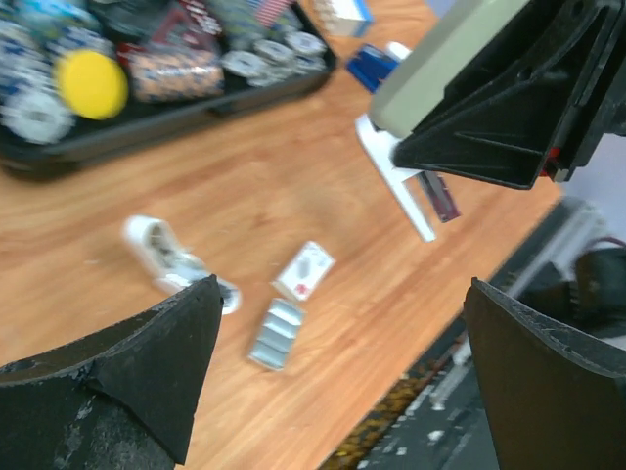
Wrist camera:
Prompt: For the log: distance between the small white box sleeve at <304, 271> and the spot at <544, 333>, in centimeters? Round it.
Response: 30 cm.

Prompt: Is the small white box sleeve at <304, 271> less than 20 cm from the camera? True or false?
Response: False.

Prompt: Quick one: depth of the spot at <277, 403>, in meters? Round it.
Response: 0.35 m.

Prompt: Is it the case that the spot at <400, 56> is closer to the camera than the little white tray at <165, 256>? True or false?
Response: False.

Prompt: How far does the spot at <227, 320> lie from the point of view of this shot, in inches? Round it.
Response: 14 in.

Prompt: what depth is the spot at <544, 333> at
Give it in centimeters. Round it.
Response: 9 cm.

